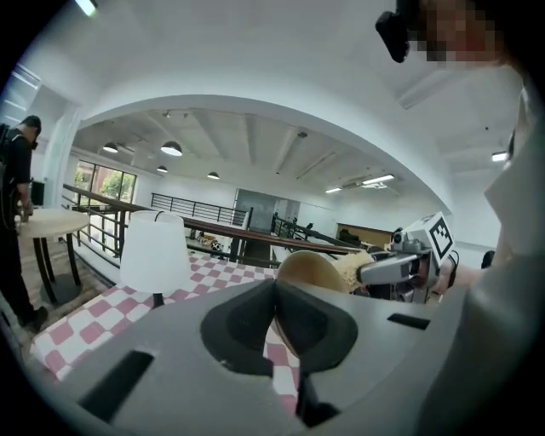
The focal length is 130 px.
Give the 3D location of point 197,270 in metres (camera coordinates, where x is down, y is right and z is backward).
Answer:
(0.329, -0.447, -0.672)

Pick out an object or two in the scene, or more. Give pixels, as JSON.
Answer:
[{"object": "bowl", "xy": [308, 268]}]

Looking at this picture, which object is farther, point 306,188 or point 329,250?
point 306,188

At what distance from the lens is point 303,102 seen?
965 millimetres

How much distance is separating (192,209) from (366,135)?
6.646 m

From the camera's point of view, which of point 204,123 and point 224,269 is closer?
point 224,269

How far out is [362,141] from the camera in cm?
111.7

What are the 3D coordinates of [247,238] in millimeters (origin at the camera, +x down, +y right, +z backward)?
(189, -199, -1018)

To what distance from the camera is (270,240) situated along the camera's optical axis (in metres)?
1.036

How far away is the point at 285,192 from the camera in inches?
223.02

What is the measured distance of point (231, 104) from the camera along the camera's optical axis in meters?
0.979

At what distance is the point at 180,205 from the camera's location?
5463 millimetres

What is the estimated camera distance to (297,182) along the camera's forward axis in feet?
18.588

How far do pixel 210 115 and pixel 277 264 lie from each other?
3935 millimetres

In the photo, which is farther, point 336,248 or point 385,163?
point 385,163

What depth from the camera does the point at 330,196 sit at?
5.857 m

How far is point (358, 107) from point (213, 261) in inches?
82.40

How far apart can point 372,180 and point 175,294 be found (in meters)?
5.173
